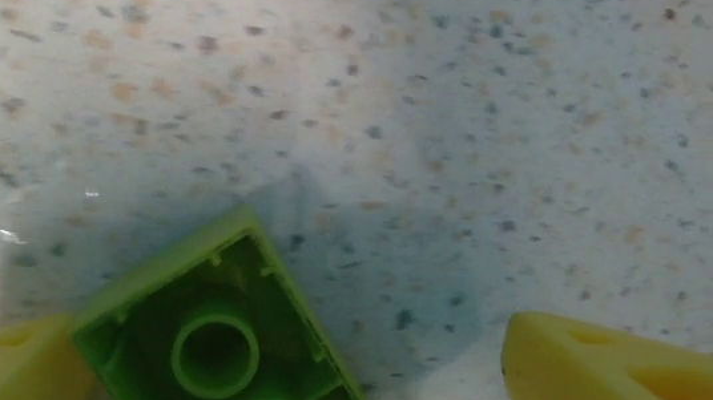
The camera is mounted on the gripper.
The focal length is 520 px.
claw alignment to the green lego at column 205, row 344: Left 17 millimeters and down 4 millimeters
